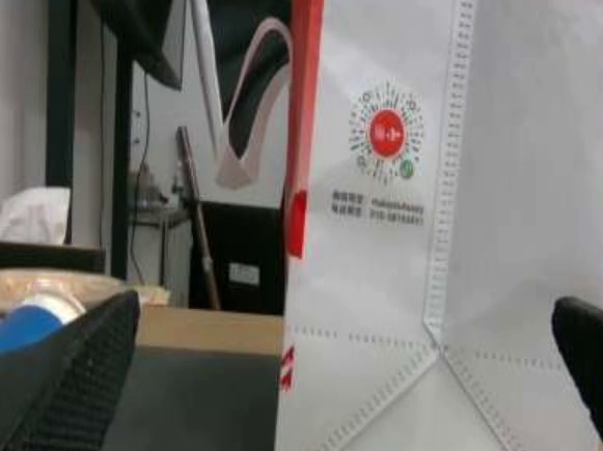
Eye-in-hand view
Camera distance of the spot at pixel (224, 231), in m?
2.861 m from the camera.
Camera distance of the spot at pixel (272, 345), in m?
0.674 m from the camera.
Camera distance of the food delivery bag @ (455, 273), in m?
0.291 m from the camera.
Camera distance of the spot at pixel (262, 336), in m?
0.718 m from the camera.
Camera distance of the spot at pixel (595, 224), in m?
0.271 m from the camera.
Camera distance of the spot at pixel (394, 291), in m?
0.293 m from the camera.
